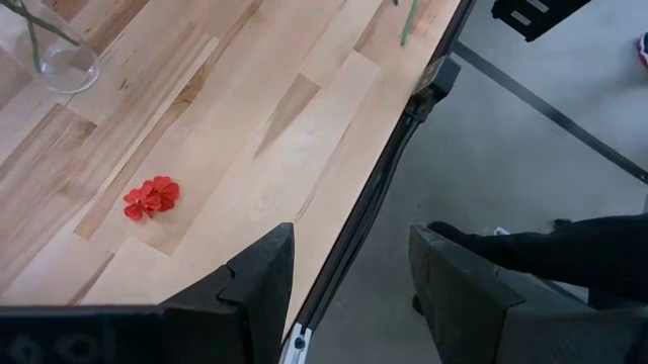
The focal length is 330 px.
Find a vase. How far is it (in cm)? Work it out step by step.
Location: (42, 41)
Endpoints: (24, 68), (64, 21)
Span in pixels = √((64 - 24)² + (68 - 21)²) = 62 px
Physical span ≈ 6.2 cm
Distance from the camera = focal length · physical span / span in pixels = 330 · 6.2 / 62 = 33.0 cm
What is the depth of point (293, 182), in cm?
36.5
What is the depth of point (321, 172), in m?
0.374
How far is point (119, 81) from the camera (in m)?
0.340
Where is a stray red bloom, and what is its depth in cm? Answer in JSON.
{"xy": [152, 198], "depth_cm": 31.8}
